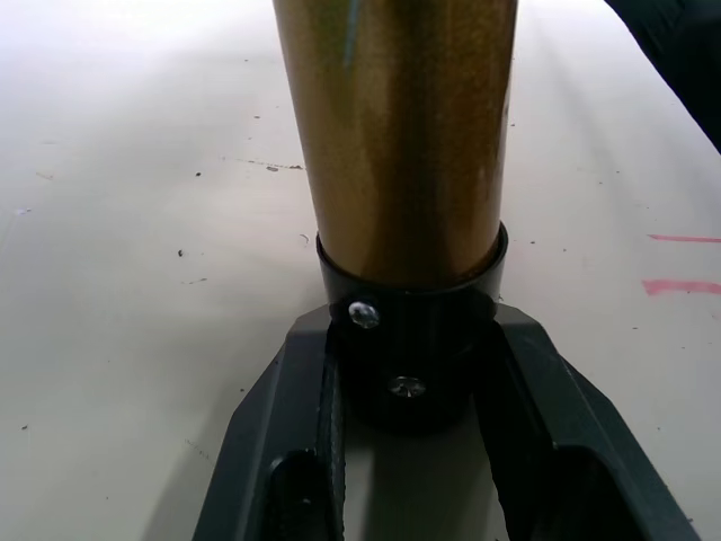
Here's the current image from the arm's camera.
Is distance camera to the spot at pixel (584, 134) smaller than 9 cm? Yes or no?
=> No.
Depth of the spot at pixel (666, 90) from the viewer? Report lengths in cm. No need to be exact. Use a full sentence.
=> The distance between the lens and the spot at pixel (666, 90) is 19 cm.
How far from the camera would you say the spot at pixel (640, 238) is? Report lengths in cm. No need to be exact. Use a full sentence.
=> The spot at pixel (640, 238) appears at a camera distance of 13 cm.
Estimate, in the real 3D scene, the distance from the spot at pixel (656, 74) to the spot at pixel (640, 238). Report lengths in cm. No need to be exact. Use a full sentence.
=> Taking depth into account, the spot at pixel (656, 74) and the spot at pixel (640, 238) are 13 cm apart.
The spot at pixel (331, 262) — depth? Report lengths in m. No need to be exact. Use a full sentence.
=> The spot at pixel (331, 262) is at a depth of 0.07 m.
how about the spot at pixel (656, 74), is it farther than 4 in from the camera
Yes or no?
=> Yes.
